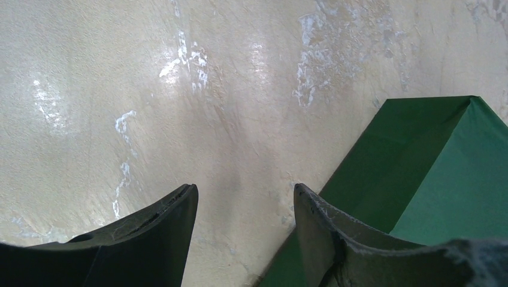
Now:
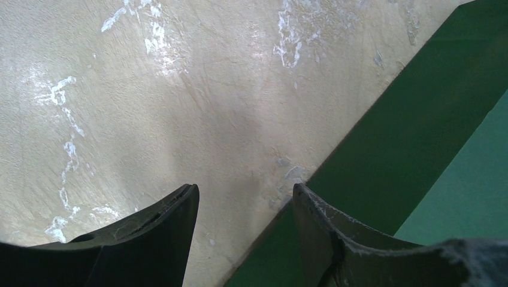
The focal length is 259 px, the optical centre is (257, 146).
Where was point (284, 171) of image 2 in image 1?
hidden
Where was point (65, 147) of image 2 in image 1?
[121, 167]
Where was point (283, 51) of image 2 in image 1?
[299, 94]
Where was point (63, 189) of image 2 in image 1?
[116, 201]
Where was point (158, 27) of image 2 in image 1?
[203, 73]
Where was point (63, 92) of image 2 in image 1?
[124, 123]
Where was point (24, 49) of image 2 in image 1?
[100, 89]
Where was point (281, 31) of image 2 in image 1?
[299, 78]
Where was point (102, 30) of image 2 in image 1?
[160, 76]
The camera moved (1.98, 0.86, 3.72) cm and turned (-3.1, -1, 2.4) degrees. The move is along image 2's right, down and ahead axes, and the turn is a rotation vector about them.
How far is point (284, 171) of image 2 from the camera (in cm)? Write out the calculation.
Match in image 1: hidden, so can't triangulate
Depth: about 19.7 cm
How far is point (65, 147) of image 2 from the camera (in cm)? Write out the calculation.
Match in image 1: (121, 167)
Lens distortion: small
With the camera's turn undone = (121, 167) rotated by (3.1, 1, -2.4) degrees = (128, 158)
Shift in x = 128 - 65 = 63 px
Pixels from centre = 128 - 257 = -129 px
Depth = (focal length * move right - pixels from centre * move ahead) / shift = (259 * 1.98 - (-129) * 3.72) / 63 = (512.82 - (-479.88)) / 63 = 992.7 / 63 = 15.8 cm
